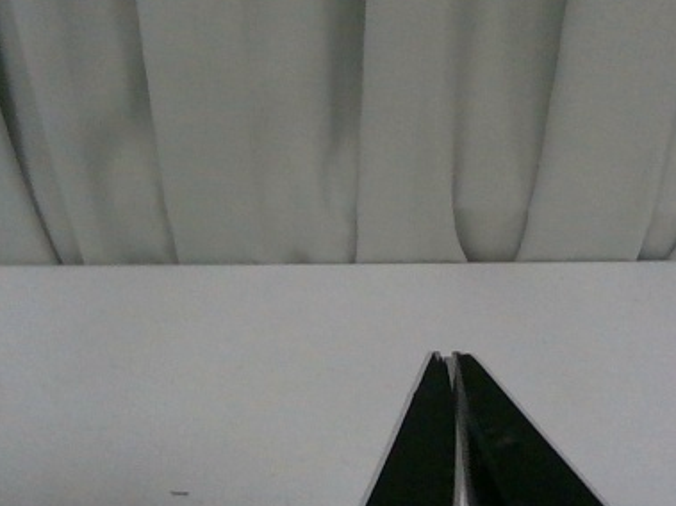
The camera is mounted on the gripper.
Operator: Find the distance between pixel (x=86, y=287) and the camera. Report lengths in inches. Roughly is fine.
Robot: 22 inches
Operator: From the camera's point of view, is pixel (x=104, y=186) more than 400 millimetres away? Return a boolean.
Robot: True
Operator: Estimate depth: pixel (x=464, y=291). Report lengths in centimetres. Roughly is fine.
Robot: 54 centimetres
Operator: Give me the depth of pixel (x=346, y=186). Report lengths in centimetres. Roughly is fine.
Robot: 51 centimetres
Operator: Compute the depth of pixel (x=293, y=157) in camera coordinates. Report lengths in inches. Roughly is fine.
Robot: 20 inches
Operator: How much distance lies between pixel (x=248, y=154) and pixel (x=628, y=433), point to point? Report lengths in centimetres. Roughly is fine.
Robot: 30 centimetres
